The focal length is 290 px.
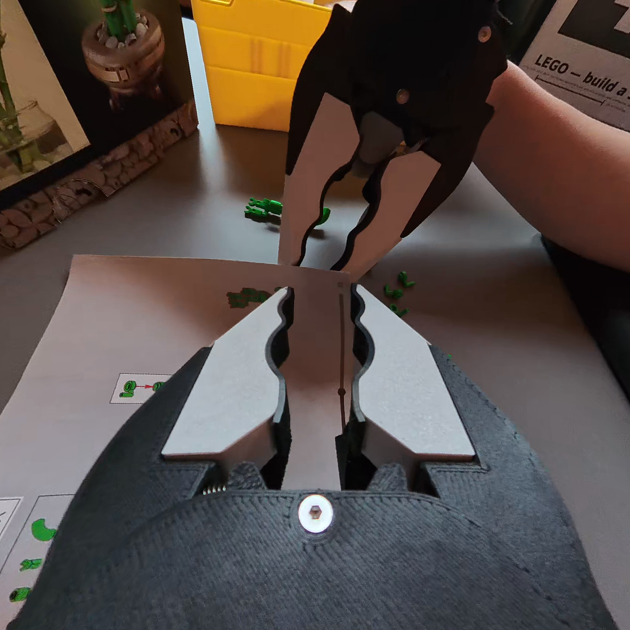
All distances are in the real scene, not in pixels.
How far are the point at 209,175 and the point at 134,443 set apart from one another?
245 millimetres

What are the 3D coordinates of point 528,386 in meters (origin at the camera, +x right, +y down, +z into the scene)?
(0.159, 0.053, 0.209)

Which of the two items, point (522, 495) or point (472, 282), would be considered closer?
point (522, 495)

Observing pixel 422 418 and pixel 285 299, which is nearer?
pixel 422 418

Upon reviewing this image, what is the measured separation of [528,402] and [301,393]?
0.165 m

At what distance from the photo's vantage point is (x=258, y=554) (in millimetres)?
46

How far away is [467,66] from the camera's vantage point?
0.128 meters

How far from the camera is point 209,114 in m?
0.297

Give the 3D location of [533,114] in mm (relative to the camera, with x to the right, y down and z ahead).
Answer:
(157, -144, 200)

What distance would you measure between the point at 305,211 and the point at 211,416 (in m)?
0.113

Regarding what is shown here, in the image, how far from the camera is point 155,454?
6.5 centimetres

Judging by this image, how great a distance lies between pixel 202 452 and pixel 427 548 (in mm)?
48

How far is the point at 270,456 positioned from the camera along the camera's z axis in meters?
0.077

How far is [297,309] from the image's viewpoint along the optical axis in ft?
0.643

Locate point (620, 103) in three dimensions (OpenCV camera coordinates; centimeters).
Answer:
(43.2, -29.9, 39.0)

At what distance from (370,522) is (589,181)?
29.2 centimetres

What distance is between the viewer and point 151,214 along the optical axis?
0.219 m

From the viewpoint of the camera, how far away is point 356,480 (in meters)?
0.156

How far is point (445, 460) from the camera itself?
62 mm

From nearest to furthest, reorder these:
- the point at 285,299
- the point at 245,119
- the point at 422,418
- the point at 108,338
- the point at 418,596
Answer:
the point at 418,596 < the point at 422,418 < the point at 285,299 < the point at 108,338 < the point at 245,119

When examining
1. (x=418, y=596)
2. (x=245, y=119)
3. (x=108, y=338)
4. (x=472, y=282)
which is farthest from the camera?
(x=245, y=119)

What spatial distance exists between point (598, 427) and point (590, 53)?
0.491 metres

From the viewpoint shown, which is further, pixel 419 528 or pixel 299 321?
pixel 299 321
